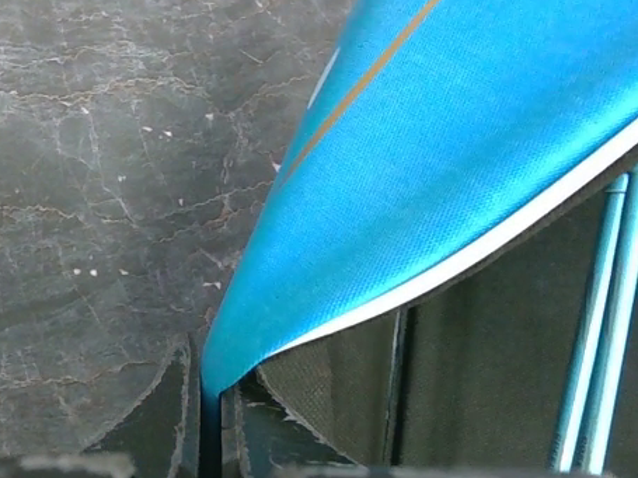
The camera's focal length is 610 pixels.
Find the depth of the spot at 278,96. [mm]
331 mm

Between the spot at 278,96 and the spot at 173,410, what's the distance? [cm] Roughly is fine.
26 cm

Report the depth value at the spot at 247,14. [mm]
328 mm

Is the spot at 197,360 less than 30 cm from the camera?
Yes

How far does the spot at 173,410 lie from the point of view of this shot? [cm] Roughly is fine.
9 cm

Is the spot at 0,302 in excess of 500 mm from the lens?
No

